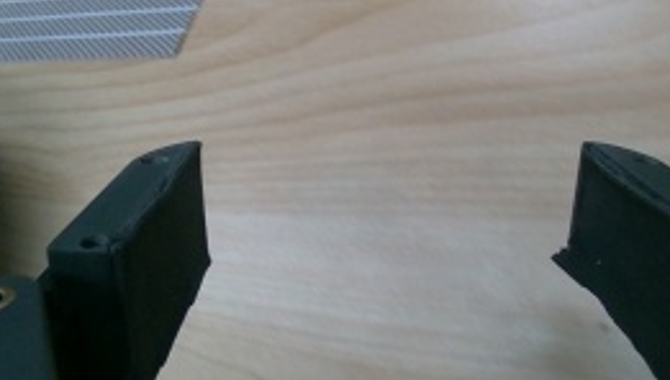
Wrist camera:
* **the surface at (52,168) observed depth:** 0.20m
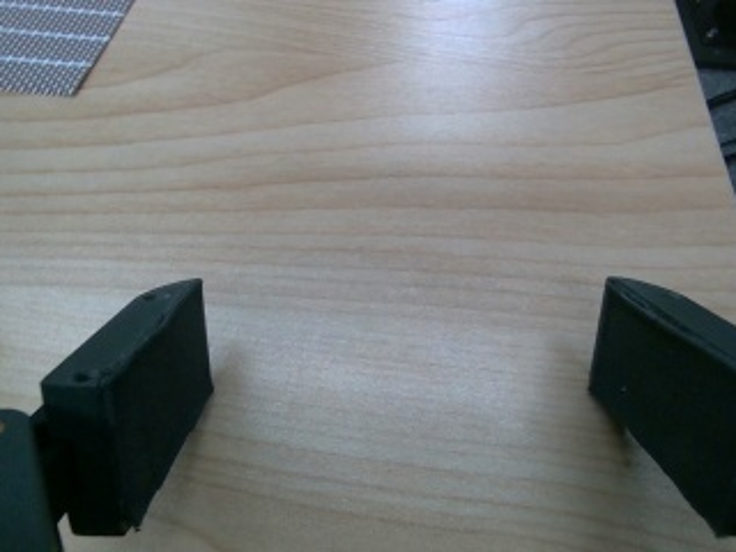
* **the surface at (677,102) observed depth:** 0.14m
